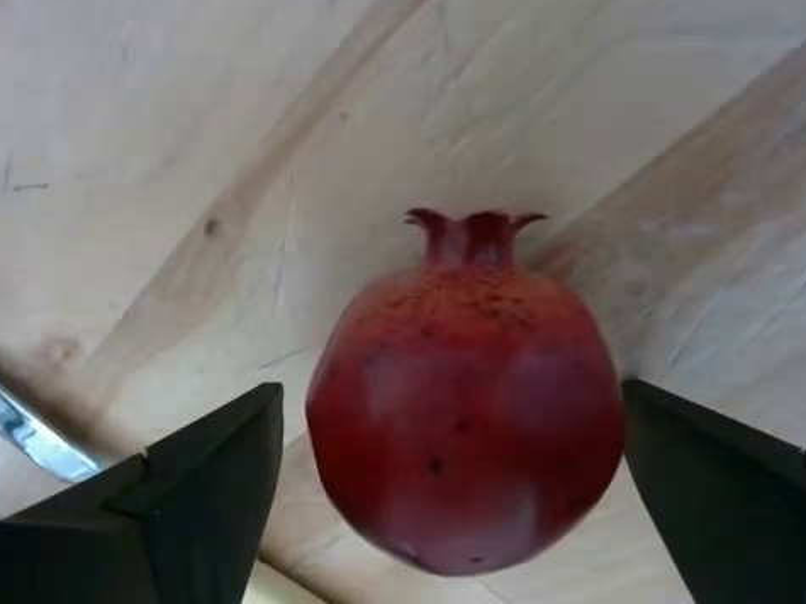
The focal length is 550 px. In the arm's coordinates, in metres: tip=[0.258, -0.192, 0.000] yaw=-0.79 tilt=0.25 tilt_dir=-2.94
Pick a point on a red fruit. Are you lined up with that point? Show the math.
Red fruit: at (467, 411)
Where the gripper would land: (448, 400)
Gap right in the picture ≈ 0.003 m
Gap up in the picture ≈ 0.023 m
Picture right, in the arm's axes = (cos(yaw), sin(yaw)) = (cos(-0.79), sin(-0.79)) = (0.704, -0.710)
Picture up, in the arm's axes = (-sin(yaw), cos(yaw)) = (0.710, 0.704)
Move = gap right * picture right + gap up * picture up = 0.003 * (0.704, -0.710) + 0.023 * (0.710, 0.704) = (0.018, 0.014) m
Target = tip + move = (0.258, -0.192) + (0.018, 0.014) = (0.276, -0.178) m
Distance to move = sqrt(0.018^2 + 0.014^2) = 0.023 m
Lined up (within 0.02 m)? 0.023 >= 0.02, so no
